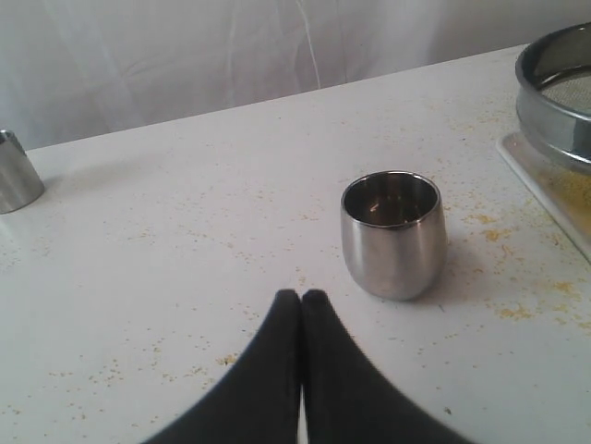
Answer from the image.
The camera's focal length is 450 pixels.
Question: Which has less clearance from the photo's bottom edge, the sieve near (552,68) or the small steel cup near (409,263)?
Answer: the small steel cup

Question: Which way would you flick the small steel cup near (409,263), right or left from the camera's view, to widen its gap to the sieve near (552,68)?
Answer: left

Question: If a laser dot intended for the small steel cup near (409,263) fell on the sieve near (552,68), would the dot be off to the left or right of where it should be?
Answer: right

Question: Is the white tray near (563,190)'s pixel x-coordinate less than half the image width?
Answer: no

